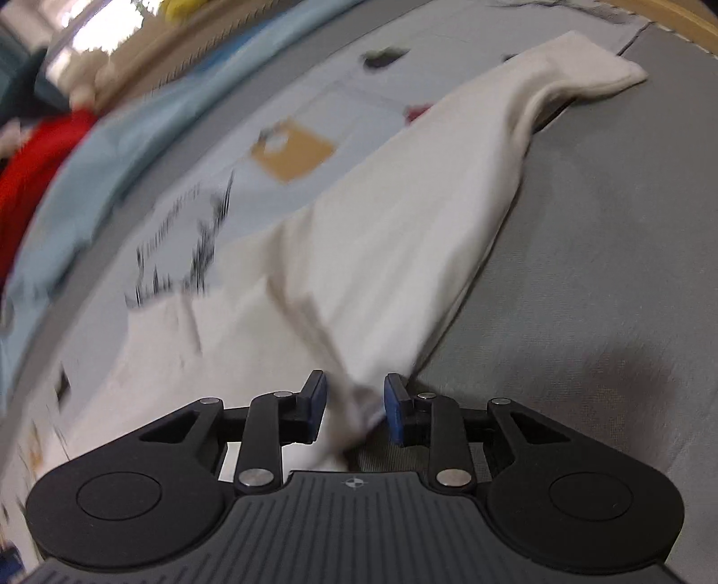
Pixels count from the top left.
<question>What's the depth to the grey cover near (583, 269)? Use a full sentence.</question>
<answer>The distance from the camera to the grey cover near (583, 269) is 6.1 inches.</answer>
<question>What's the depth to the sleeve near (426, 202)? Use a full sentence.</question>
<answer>The distance from the camera to the sleeve near (426, 202) is 8.2 inches.</answer>
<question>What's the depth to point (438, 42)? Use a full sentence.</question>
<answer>The distance from the camera to point (438, 42) is 11.9 inches.</answer>
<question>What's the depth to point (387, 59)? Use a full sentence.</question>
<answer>The distance from the camera to point (387, 59) is 12.6 inches.</answer>
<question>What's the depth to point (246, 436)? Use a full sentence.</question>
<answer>The distance from the camera to point (246, 436) is 2.8 inches.</answer>
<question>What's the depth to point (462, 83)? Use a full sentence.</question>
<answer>The distance from the camera to point (462, 83) is 10.0 inches.</answer>
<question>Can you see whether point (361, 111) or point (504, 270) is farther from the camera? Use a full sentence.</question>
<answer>For point (361, 111) versus point (504, 270), the deeper object is point (361, 111).</answer>
